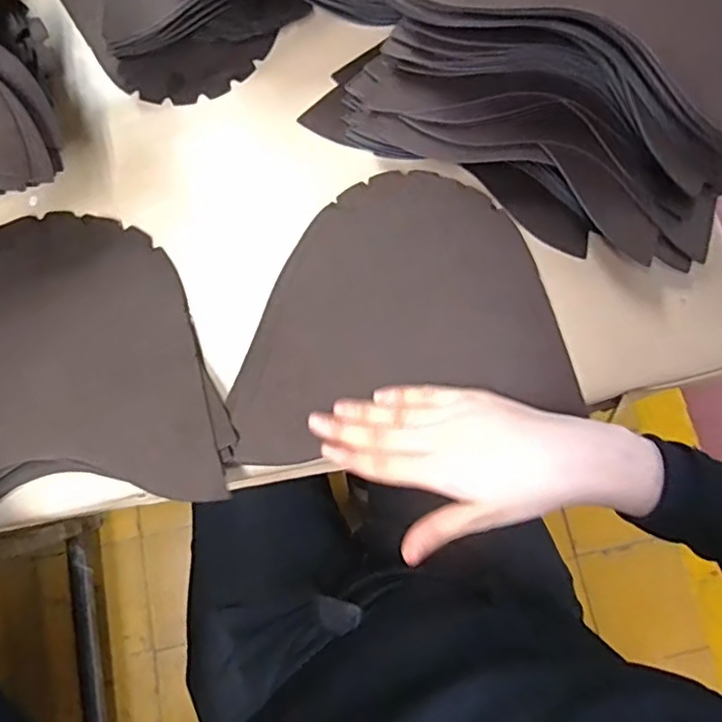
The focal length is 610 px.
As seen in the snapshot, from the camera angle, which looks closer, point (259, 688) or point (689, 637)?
point (259, 688)

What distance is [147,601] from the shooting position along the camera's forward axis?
109.4 centimetres

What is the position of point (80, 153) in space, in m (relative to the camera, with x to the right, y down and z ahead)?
(-0.231, -0.172, 0.479)

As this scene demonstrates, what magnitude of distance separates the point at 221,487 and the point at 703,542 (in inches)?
12.14

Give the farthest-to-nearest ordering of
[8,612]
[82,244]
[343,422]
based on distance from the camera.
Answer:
[8,612] > [82,244] > [343,422]

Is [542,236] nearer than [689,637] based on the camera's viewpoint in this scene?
Yes

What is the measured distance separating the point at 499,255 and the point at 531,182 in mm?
91

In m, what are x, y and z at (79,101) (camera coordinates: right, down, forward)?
(-0.238, -0.220, 0.488)

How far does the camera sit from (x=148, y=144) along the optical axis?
1.598ft

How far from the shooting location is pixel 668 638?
1.113 metres

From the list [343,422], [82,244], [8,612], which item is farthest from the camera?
[8,612]

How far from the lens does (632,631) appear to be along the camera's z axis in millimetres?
1132

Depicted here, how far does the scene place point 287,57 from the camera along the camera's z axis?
0.508m

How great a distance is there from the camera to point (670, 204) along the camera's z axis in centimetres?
45.1

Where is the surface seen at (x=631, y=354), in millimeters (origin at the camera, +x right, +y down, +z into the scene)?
(206, -7, 482)

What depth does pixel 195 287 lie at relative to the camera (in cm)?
47.1

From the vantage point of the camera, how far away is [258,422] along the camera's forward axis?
420 millimetres

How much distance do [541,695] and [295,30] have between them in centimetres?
51.5

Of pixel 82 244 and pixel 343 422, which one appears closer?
pixel 343 422

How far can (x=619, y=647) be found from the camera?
44.45 inches

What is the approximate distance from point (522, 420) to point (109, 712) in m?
0.993

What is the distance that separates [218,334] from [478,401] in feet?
0.657

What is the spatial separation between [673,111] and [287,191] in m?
0.278
